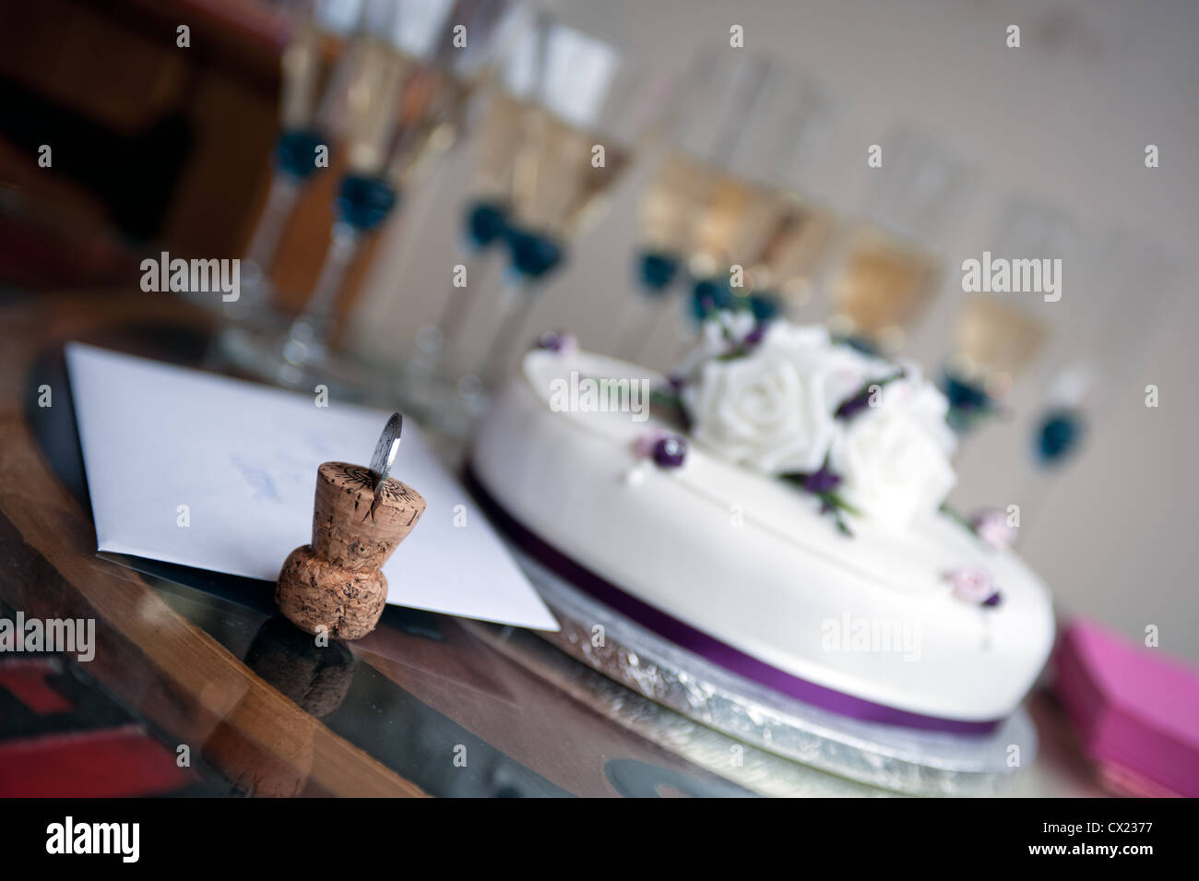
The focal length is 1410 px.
Q1. I need to know which is nearer the camera, the champagne flute at (552, 163) or the purple ribbon around cake at (706, 640). Reply in plain English.
A1. The purple ribbon around cake, by the look of it.

Q2. Camera distance of the white envelope at (267, 483)? Reply in plain English.
A2. Approximately 0.536 m.

Q3. Estimate the distance between the camera and the white fondant cake at (764, 549). Reply in plain English.
A3. Depth: 0.533 m.

